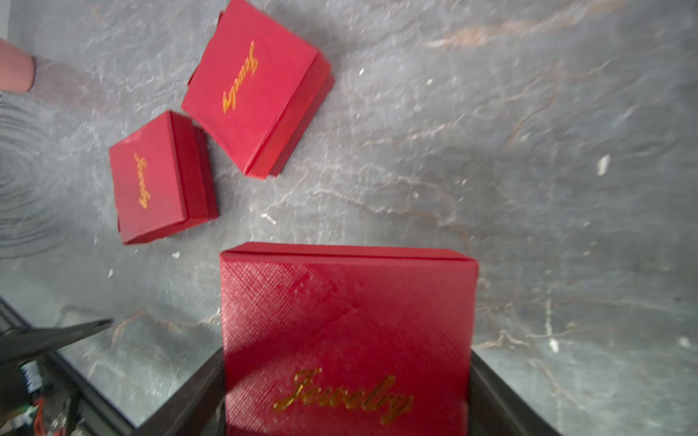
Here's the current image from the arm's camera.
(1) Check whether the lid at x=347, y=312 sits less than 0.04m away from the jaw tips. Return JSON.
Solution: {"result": true}
